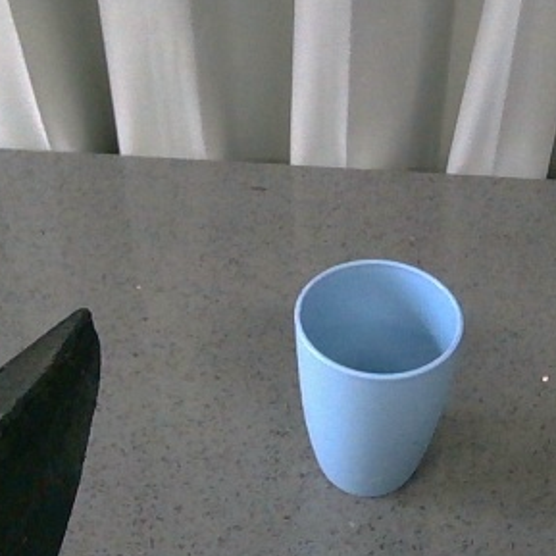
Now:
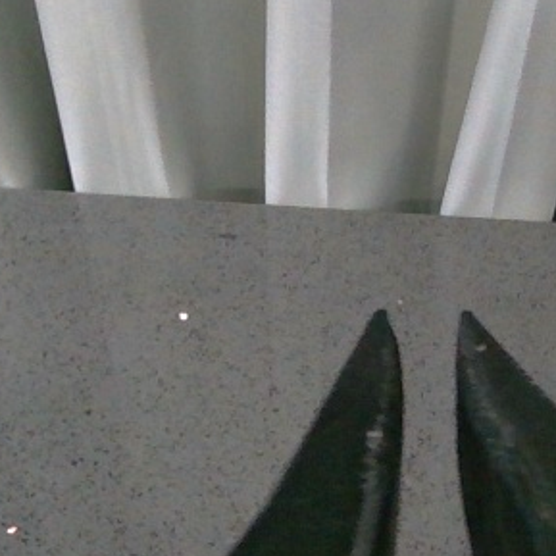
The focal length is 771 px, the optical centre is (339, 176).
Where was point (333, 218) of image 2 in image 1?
[351, 175]
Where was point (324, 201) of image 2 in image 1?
[343, 161]
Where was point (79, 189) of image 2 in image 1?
[125, 152]
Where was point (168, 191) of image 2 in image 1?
[204, 153]
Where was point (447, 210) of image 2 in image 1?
[452, 167]
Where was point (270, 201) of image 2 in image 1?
[295, 161]
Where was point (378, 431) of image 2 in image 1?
on the gripper
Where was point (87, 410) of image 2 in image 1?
[144, 317]
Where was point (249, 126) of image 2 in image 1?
[277, 95]
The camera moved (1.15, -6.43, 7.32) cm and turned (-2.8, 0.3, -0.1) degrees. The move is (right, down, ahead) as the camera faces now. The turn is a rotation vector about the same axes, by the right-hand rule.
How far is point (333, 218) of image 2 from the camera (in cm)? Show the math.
Match in image 1: (351, 175)
Lens distortion: small
Corrected for the turn = (351, 175) rotated by (2.8, -0.3, 0.1) degrees = (347, 137)
Shift in y = 137 − 218 = -81 px
Pixels from centre = 137 − 176 = -39 px
Depth = (focal length × move down − pixels from centre × move ahead) / shift = (771 × (-6.43) − (-39) × 7.32) / (-81) = (-4957.53 − (-285.48)) / (-81) = -4672.05 / (-81) = 57.7 cm
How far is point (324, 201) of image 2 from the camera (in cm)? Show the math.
Match in image 1: (343, 161)
Lens distortion: small
Corrected for the turn = (343, 161) rotated by (2.8, -0.3, 0.1) degrees = (339, 123)
Shift in y = 123 − 201 = -78 px
Pixels from centre = 123 − 176 = -53 px
Depth = (focal length × move down − pixels from centre × move ahead) / shift = (771 × (-6.43) − (-53) × 7.32) / (-78) = (-4957.53 − (-387.96)) / (-78) = -4569.57 / (-78) = 58.6 cm
